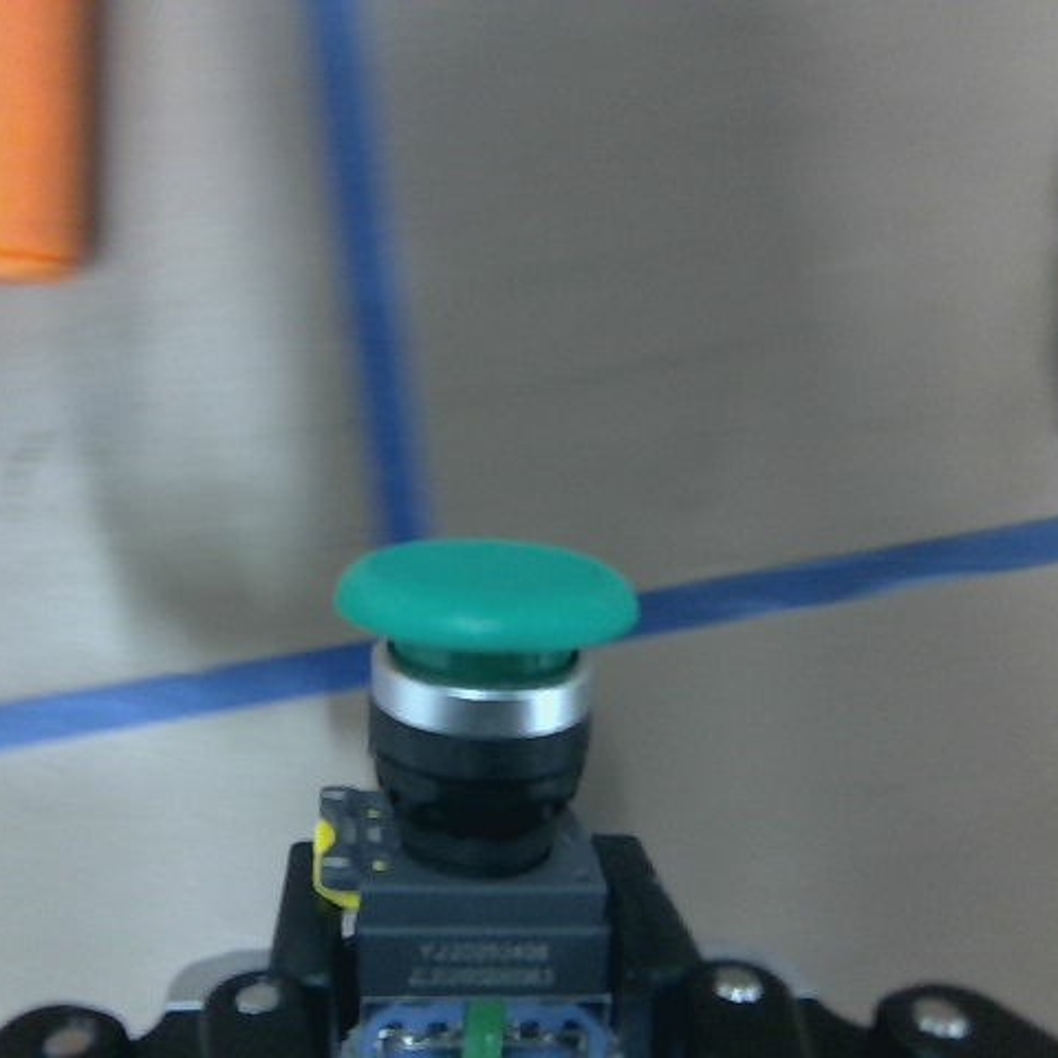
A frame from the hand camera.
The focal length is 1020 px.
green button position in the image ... (483, 602)
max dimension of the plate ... no plate visible
